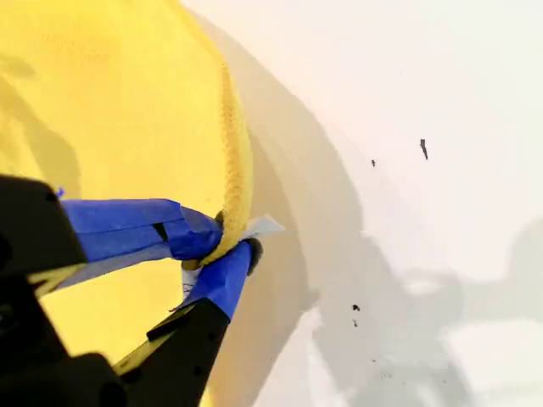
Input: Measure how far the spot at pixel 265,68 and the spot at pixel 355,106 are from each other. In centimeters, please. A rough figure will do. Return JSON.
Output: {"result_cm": 5}
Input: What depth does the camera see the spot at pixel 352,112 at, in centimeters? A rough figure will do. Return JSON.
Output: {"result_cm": 18}
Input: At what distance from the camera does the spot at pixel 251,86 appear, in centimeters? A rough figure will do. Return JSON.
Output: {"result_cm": 20}
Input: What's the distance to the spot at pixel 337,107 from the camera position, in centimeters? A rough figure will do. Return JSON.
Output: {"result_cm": 18}
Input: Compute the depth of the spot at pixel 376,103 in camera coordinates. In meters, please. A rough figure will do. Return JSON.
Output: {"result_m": 0.18}
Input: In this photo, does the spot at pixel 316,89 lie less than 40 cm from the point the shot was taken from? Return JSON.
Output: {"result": true}
